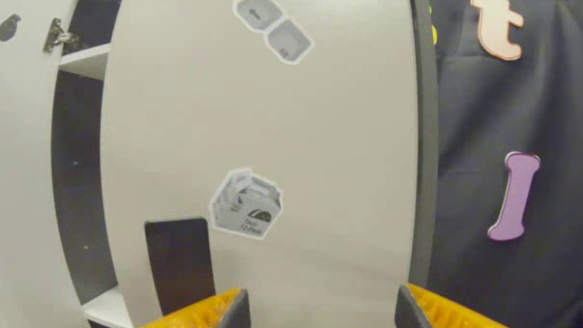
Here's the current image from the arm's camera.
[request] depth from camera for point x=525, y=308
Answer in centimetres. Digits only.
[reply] 72.6
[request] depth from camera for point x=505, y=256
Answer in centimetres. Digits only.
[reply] 75.7
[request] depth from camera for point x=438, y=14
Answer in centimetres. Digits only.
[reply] 79.3
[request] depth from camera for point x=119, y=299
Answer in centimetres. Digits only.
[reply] 44.4
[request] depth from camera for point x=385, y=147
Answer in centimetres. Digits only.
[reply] 27.8
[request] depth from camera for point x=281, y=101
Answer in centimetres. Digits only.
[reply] 27.5
